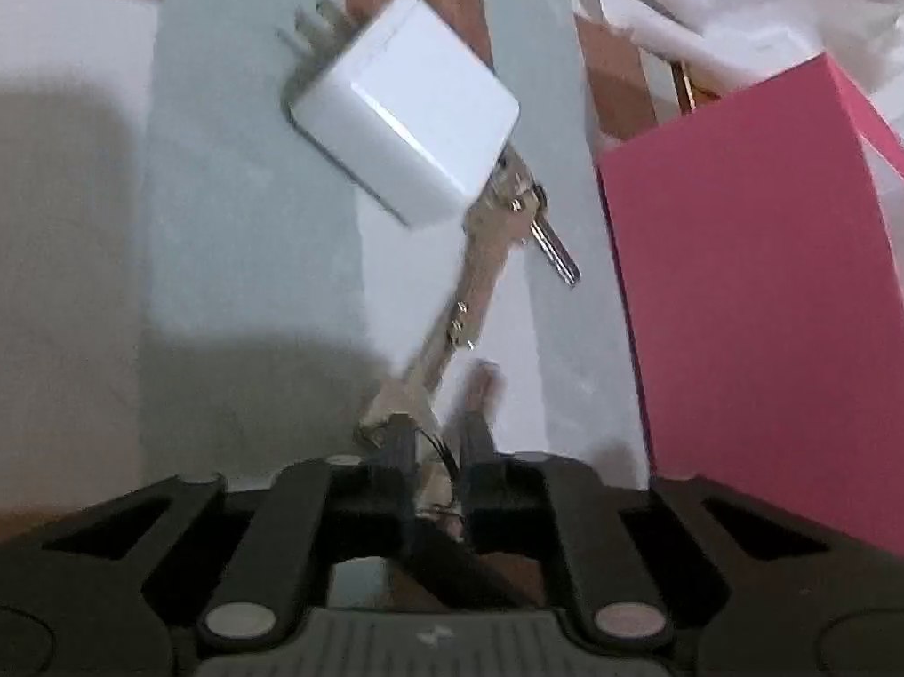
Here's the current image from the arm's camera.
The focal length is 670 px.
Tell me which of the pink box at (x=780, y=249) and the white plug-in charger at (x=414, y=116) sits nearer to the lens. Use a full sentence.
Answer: In the depth comparison of the pink box at (x=780, y=249) and the white plug-in charger at (x=414, y=116), the closer one is the white plug-in charger.
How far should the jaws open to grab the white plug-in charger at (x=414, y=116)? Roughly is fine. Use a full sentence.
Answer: The real width of the white plug-in charger at (x=414, y=116) is roughly 6 centimeters.
